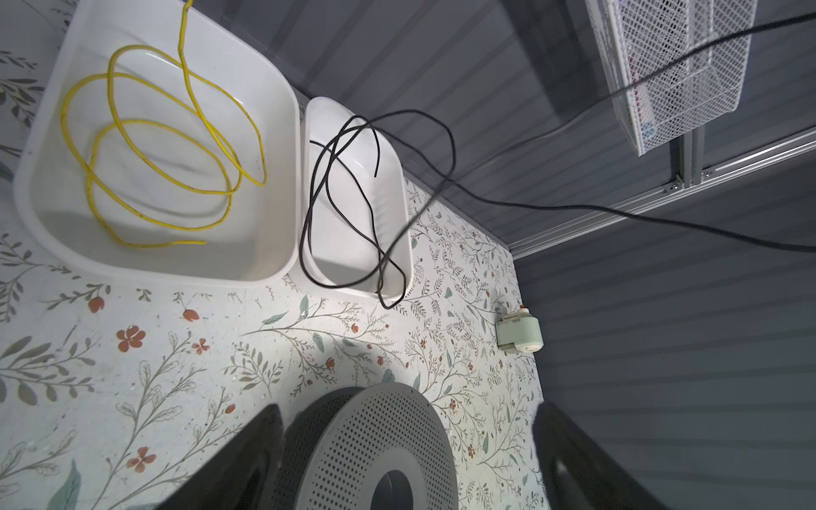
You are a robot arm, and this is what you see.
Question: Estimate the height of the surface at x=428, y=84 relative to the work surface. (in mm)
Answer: It's 134 mm up.

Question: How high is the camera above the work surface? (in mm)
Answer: The camera is at 298 mm.

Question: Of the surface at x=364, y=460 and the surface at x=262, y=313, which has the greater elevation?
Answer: The surface at x=364, y=460 is higher.

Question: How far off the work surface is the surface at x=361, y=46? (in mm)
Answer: It's 100 mm up.

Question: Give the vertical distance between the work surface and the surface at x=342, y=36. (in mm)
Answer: It's 91 mm up.

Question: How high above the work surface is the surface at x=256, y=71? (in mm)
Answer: Its height is 56 mm.

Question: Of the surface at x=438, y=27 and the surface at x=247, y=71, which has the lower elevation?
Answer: It's the surface at x=247, y=71.

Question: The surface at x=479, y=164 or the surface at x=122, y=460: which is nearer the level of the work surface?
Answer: The surface at x=122, y=460 is lower.

